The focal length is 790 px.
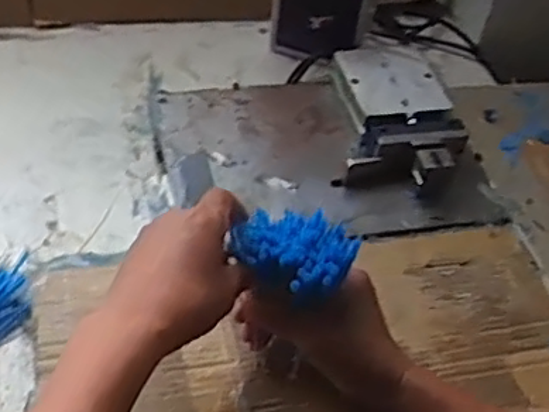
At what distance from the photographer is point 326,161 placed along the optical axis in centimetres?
80.6

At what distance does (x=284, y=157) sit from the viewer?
2.674ft

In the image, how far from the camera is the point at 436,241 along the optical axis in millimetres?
755

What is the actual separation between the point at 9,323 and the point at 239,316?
19.3 centimetres

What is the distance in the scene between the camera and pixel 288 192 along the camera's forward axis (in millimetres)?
780

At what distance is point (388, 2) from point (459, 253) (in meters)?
0.406

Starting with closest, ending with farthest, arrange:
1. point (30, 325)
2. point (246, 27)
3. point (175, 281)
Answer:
point (175, 281)
point (30, 325)
point (246, 27)

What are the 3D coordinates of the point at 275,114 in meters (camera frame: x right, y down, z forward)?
(0.001, -0.100, 0.868)

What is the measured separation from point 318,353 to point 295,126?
328 millimetres

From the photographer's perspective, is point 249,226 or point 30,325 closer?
point 249,226

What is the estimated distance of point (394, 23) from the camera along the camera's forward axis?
3.503ft

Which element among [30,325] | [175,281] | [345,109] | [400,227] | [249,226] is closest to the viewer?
[175,281]

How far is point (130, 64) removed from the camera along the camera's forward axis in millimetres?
911

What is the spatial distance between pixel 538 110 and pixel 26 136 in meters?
0.576

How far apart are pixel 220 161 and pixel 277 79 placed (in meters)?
0.187

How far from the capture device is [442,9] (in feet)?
3.572

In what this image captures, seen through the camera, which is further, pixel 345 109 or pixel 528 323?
pixel 345 109

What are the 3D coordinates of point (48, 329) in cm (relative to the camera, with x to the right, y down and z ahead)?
(-18.6, 10.2, 64.1)

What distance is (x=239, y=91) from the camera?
88.5 centimetres

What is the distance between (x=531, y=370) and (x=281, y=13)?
0.474 metres

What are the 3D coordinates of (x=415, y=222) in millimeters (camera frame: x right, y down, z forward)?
(137, 16, 767)

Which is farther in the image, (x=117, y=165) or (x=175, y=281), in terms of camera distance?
(x=117, y=165)

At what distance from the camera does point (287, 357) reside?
2.067 ft
